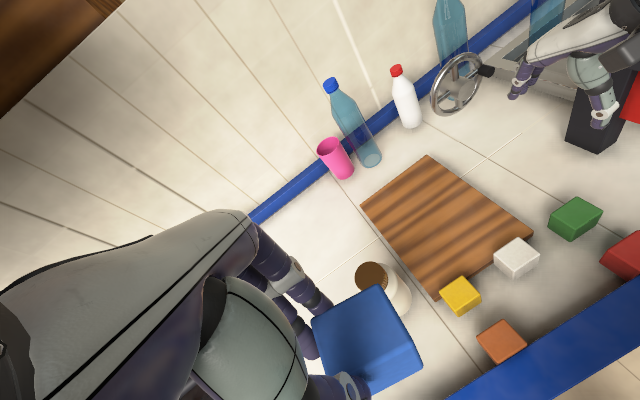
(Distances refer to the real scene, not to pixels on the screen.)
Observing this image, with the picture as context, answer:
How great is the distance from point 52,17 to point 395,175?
0.747 m

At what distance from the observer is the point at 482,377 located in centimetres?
36.9

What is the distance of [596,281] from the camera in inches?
15.45

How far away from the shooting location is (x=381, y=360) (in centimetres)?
13.3

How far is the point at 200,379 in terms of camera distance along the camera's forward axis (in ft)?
0.233

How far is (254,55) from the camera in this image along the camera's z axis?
57.8 centimetres

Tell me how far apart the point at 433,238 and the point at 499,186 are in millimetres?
176

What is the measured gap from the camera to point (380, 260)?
0.579 metres

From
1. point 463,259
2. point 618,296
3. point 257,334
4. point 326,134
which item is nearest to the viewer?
point 257,334

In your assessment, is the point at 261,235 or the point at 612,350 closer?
the point at 261,235

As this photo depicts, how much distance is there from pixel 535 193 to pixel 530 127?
172 mm

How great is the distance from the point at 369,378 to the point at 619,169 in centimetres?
60.2

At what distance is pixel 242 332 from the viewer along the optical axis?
73 millimetres

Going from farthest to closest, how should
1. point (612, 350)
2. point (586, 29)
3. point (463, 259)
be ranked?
point (463, 259)
point (612, 350)
point (586, 29)

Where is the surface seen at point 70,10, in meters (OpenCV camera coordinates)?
(-0.437, -0.332, 0.456)

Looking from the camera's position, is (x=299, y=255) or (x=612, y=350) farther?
(x=299, y=255)

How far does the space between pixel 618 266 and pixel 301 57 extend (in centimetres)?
68.4

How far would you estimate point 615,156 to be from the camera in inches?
18.29

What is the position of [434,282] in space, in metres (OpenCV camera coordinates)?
(0.213, 0.153, 0.483)

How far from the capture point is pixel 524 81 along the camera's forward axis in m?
0.363

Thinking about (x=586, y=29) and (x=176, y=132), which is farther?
(x=176, y=132)

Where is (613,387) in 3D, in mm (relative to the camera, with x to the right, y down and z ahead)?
(1007, 644, 894)

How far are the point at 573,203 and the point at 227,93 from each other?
0.695 metres
